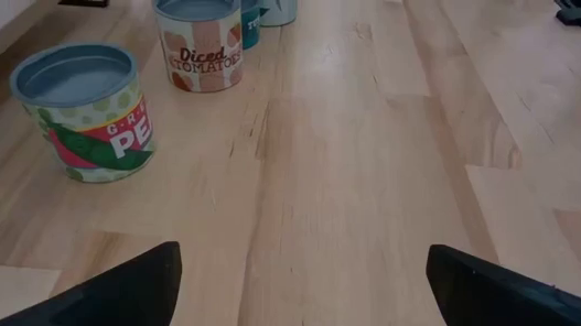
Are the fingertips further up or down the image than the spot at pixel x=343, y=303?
Up
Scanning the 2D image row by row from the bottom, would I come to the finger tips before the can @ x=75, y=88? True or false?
True
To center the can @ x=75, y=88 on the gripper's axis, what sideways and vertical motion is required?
129 millimetres to the left, 47 millimetres up
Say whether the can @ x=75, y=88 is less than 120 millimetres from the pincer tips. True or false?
False
